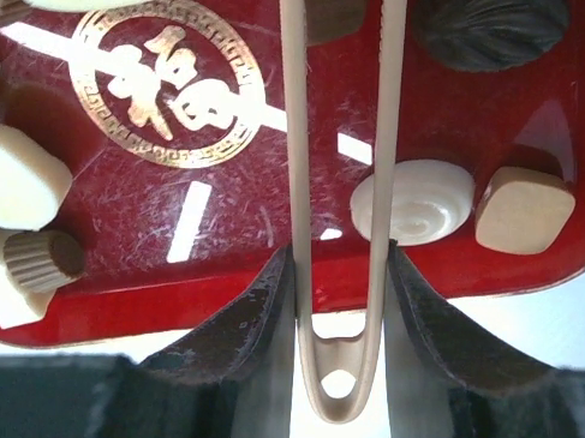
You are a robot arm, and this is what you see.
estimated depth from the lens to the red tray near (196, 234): 18.9 centimetres.
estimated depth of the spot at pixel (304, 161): 11.9 centimetres.
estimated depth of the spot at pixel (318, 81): 14.2 centimetres.
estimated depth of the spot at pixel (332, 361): 14.8 centimetres.
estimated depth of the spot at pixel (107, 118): 15.9 centimetres.
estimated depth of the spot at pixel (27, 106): 16.1 centimetres.
